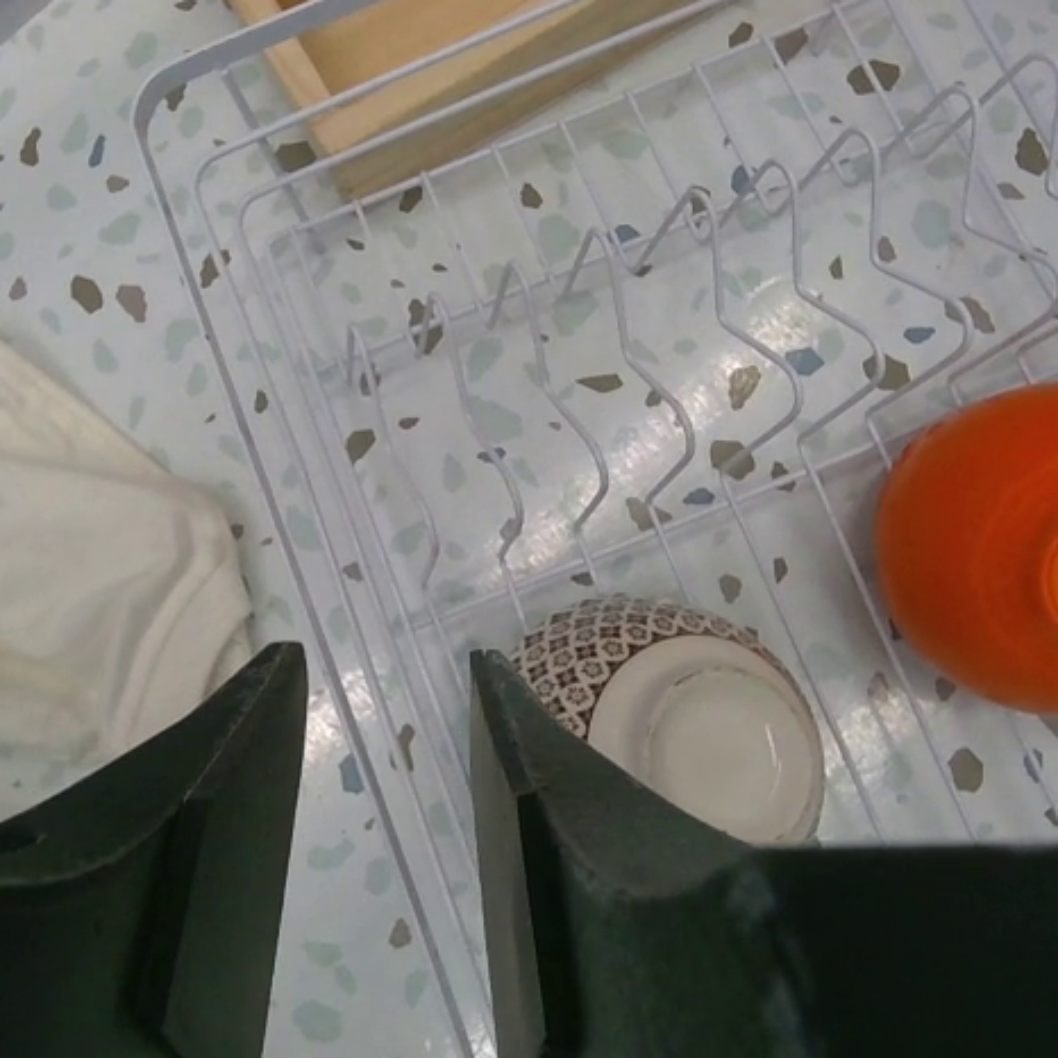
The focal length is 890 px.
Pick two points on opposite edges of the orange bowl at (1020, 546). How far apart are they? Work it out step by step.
True span ≈ 10.3 cm
Edge pixels: (1010, 391), (1010, 707)
Span in pixels = 707 − 391 = 316 px
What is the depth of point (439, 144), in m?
0.37
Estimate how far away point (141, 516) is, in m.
0.35
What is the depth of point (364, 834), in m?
0.35
